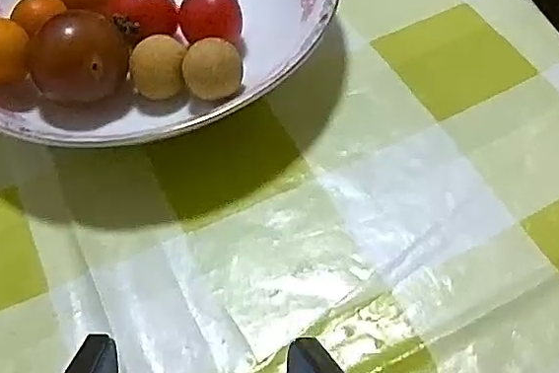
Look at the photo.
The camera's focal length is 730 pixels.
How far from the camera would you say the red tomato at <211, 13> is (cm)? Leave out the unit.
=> 30.2
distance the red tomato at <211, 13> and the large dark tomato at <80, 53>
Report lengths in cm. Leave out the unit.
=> 5.8
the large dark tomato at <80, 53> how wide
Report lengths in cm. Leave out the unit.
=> 4.1
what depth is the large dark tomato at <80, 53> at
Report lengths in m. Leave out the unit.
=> 0.287
